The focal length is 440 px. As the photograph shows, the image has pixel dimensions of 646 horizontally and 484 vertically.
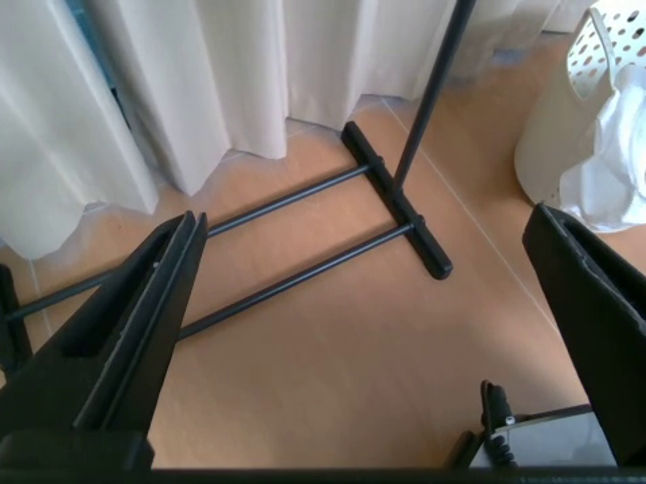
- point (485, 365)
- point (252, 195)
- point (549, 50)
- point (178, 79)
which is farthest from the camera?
point (549, 50)

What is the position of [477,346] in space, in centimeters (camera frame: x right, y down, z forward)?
(28.8, 19.5, 81.8)

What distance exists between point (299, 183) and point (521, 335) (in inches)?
21.46

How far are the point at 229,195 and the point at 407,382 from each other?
517 millimetres

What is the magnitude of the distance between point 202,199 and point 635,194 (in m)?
0.764

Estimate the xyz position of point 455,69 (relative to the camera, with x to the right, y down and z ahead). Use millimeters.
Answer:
(324, -423, 1066)

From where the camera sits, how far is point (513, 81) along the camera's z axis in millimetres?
1154

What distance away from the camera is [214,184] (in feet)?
3.099

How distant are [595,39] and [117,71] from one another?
0.745m

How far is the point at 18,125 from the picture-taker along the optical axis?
0.657 metres

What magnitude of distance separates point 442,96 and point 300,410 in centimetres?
82.2

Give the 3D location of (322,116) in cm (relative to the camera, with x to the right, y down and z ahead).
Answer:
(-0.1, -27.6, 96.4)

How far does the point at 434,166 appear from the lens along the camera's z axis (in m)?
1.002

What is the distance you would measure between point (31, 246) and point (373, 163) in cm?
67.6

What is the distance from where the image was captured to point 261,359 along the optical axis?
790mm

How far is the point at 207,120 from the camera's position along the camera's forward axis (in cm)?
80.8

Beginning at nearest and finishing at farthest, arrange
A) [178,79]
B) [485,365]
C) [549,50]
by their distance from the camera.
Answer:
[178,79], [485,365], [549,50]

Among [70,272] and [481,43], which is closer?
[70,272]

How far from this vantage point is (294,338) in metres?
0.809

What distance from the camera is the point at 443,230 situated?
3.036 feet

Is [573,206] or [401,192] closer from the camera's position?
[573,206]

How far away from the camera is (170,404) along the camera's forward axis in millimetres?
747
